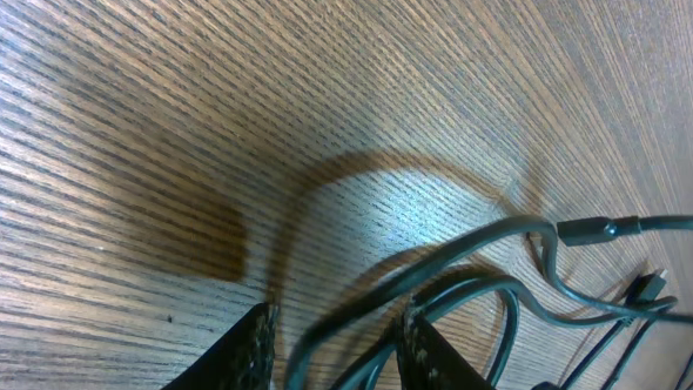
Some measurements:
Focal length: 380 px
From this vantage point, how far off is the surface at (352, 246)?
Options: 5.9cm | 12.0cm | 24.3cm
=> 12.0cm
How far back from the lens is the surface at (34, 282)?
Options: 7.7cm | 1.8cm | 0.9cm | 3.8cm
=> 7.7cm
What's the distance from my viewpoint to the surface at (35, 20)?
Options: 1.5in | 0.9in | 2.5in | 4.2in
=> 2.5in
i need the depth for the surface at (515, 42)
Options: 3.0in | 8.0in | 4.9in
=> 4.9in
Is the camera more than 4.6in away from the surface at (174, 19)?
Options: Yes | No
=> No
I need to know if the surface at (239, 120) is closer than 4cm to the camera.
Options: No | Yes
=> No
